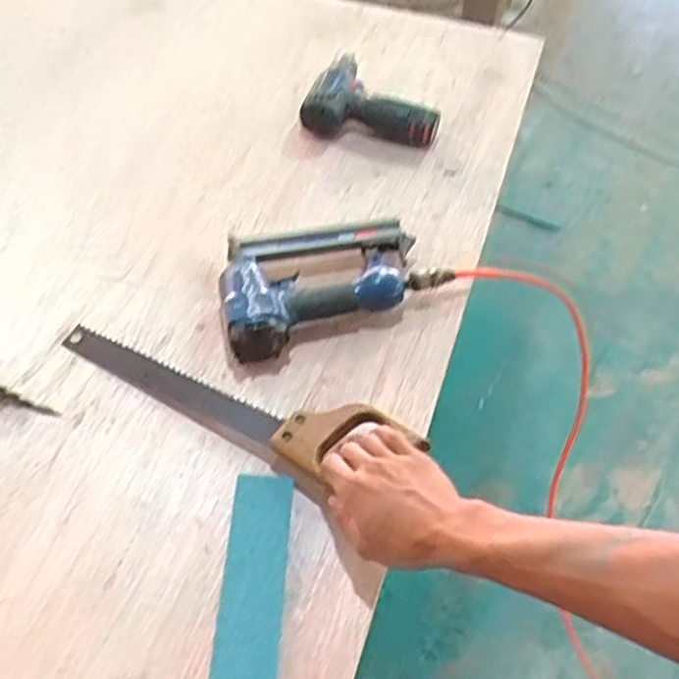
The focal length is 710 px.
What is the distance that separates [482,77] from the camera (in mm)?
1124

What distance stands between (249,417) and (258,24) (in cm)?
77.7

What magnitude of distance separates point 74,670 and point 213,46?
0.914 meters

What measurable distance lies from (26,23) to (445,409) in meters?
1.164

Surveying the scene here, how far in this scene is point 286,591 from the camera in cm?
58.1

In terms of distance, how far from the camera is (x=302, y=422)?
2.140 ft

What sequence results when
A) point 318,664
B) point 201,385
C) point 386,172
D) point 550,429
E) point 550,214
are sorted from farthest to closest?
1. point 550,214
2. point 550,429
3. point 386,172
4. point 201,385
5. point 318,664

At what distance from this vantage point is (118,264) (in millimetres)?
796

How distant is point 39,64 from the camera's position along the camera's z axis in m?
1.081

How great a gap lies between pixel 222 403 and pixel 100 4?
0.817 m

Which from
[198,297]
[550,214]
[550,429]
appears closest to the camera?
[198,297]

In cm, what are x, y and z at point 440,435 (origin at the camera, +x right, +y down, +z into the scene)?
(23.7, 22.5, 166.9)

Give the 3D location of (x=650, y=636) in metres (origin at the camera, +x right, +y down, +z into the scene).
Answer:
(0.187, 0.179, 0.427)

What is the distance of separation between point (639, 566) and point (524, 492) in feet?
4.097

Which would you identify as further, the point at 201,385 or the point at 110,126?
the point at 110,126

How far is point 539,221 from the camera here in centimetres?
207.5

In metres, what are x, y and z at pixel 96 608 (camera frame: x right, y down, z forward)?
(-0.194, 0.216, 0.567)

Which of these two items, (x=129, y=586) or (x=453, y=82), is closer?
(x=129, y=586)

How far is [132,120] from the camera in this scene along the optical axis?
3.254ft

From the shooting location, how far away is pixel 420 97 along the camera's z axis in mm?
1103

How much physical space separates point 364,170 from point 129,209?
1.012ft

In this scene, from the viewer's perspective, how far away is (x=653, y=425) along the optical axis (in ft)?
5.317

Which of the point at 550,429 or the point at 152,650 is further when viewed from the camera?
the point at 550,429
